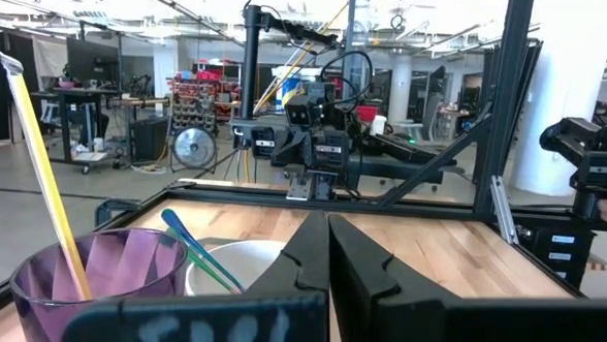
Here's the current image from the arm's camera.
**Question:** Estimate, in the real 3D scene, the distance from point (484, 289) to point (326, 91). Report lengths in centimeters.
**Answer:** ~36.6 cm

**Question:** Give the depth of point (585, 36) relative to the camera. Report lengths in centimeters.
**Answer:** Looks like 280.3 cm.

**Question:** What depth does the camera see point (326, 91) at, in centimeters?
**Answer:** It's roughly 56.3 cm from the lens.

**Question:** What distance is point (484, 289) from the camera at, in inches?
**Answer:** 15.0 in, roughly.

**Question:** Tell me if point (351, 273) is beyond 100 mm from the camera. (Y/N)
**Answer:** N

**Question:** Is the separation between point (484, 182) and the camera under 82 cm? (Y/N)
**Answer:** Y

